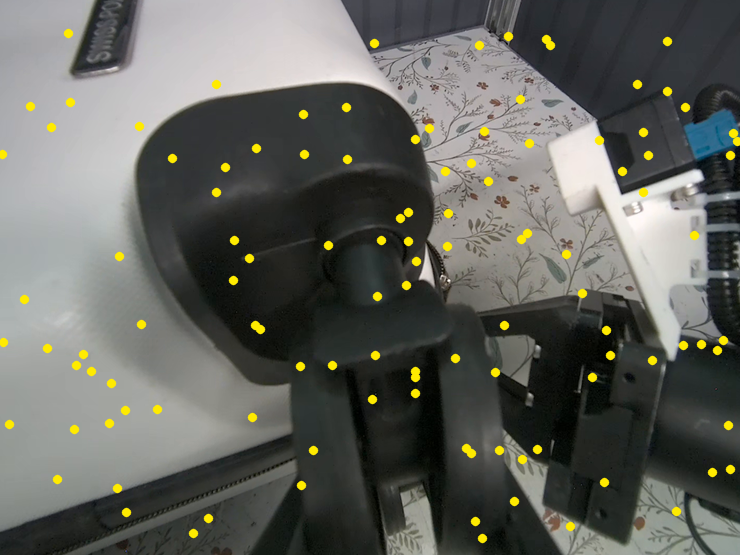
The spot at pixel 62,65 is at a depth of 4.5 inches.
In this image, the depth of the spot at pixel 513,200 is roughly 14.9 inches.
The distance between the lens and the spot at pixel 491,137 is 17.1 inches.
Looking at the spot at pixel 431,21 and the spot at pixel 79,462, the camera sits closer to the spot at pixel 79,462.
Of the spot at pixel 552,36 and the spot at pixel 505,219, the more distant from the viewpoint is the spot at pixel 552,36.
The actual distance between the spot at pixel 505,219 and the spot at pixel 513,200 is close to 1.2 inches.
